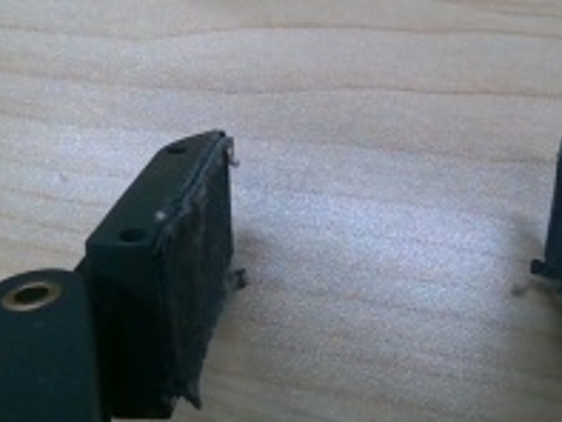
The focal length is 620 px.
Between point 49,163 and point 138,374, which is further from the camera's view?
point 49,163

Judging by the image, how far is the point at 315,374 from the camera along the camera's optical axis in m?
0.101

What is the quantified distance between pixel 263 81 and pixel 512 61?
52 mm

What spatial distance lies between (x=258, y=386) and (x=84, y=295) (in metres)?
0.044

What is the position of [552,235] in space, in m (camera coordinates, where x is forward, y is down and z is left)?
(0.092, 0.004, -0.042)

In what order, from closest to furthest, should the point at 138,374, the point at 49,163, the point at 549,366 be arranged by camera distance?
the point at 138,374 → the point at 549,366 → the point at 49,163

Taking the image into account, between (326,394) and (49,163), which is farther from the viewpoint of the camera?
(49,163)

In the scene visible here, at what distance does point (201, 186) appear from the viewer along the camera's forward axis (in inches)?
3.16

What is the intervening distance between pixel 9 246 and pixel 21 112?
2.8cm

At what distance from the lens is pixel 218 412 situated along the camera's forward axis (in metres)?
0.100

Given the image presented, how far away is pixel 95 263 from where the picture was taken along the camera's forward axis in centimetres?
6.8

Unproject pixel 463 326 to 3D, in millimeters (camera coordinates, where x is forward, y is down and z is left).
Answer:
(102, 19, -30)

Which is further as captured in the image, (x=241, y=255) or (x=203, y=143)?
(x=241, y=255)

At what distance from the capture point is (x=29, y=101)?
127 millimetres

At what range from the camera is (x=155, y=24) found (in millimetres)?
133

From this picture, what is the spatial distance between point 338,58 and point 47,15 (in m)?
0.064

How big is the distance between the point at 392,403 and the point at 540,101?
0.214ft

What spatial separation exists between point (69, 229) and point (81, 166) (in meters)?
0.013

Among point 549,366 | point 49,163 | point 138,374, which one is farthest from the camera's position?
point 49,163

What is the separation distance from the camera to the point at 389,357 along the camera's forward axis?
3.97 inches

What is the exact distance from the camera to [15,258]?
0.113 metres

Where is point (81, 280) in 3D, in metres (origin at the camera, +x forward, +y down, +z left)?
(0.067, 0.007, 0.020)

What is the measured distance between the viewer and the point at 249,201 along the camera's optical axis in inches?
4.50
